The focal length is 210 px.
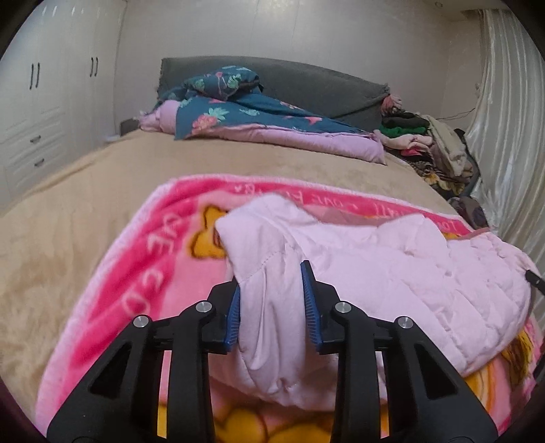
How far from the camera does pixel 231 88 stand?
107.7 cm

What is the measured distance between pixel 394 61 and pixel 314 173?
6.578 feet

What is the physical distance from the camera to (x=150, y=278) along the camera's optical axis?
0.252 m

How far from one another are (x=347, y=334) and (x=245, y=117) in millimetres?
1128

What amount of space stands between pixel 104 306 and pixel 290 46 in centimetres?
220.3

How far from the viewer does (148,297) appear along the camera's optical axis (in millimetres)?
231

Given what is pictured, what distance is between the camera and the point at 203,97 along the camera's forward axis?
1.092 m

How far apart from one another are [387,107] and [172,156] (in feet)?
5.974

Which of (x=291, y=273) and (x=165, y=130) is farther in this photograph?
(x=165, y=130)

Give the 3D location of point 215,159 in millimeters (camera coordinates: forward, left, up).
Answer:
(772, 217, 221)

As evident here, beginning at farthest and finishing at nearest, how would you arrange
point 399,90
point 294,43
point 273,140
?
point 399,90 → point 294,43 → point 273,140

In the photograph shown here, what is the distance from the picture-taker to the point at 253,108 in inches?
46.10

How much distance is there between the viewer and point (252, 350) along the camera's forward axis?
87 millimetres

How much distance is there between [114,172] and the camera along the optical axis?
58.3 centimetres

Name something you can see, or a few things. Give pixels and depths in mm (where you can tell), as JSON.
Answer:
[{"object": "tan bedcover", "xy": [102, 177], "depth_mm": 542}, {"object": "satin curtain", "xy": [504, 136]}, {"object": "pale pink quilted jacket", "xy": [392, 273]}, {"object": "bright pink cartoon blanket", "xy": [136, 273], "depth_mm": 257}]

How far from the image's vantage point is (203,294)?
26.0 centimetres

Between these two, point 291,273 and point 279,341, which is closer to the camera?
point 279,341

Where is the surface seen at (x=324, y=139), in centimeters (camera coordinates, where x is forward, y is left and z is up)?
(106.2, -28.2, 42.1)
